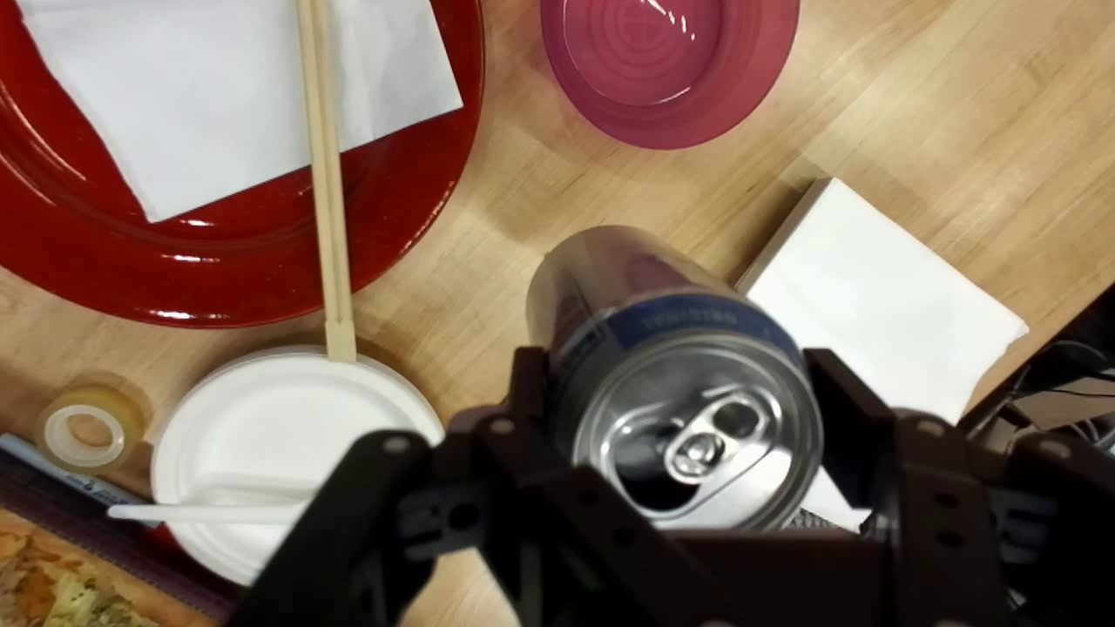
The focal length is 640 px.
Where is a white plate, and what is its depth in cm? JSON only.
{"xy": [268, 421], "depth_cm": 34.1}
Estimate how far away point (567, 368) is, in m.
0.14
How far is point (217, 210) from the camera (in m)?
0.31
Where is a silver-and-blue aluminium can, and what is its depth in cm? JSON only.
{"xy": [679, 403], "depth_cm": 13.8}
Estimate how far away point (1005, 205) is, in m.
0.39
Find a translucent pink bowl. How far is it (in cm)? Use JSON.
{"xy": [667, 64], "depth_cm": 32.8}
